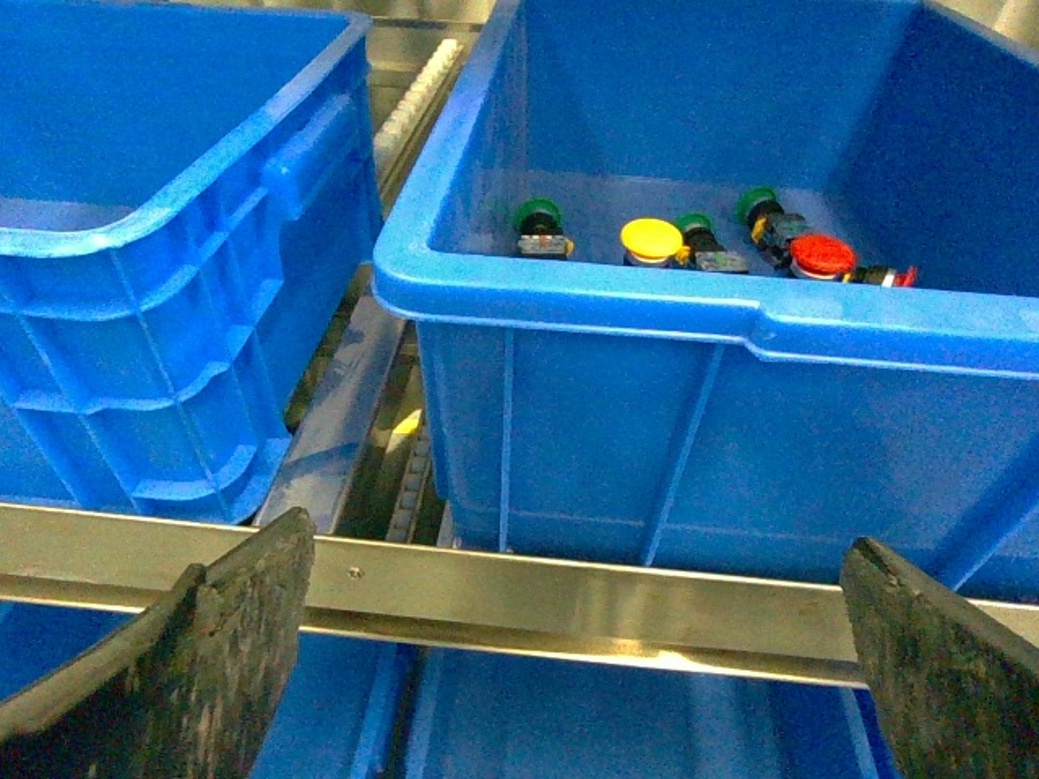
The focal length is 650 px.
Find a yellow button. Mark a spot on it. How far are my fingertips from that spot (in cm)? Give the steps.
Where the fingertips would meet: at (573, 533), depth ~ 10.2 cm
Yellow button: at (655, 239), depth ~ 42.6 cm
Forward = object depth - fingertip depth = 42.6 - 10.2 = 32.4 cm
Right of the fingertips ~ 8.2 cm
Down from the fingertips ~ -12.5 cm
Straight-line distance = sqrt(forward**2 + right**2 + down**2) = sqrt(32.4**2 + 8.2**2 + (-12.5)**2) = 35.7 cm
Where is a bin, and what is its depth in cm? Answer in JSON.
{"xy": [676, 417], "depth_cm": 22.3}
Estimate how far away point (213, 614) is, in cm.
7.8
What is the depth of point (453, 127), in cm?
27.1
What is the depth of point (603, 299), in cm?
18.3
